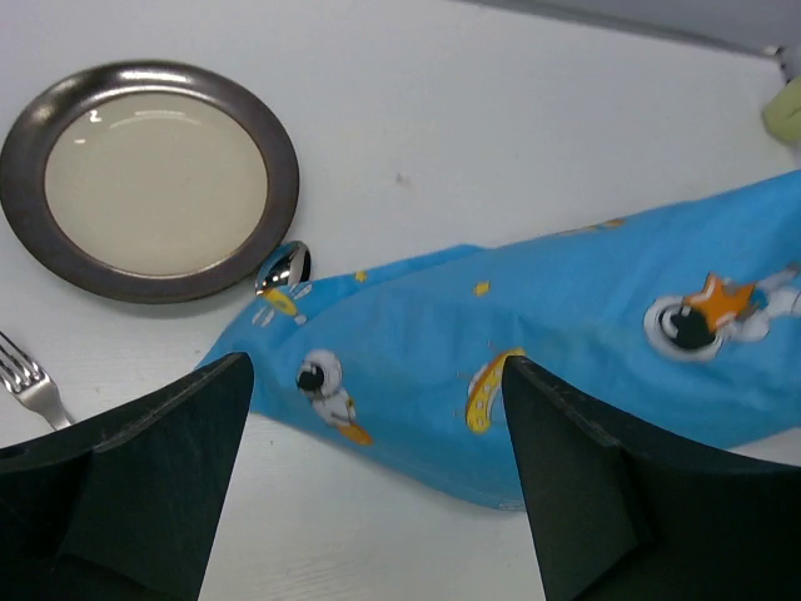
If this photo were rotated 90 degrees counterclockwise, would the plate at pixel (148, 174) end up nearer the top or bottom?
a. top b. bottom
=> b.
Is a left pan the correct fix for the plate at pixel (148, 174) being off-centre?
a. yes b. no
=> a.
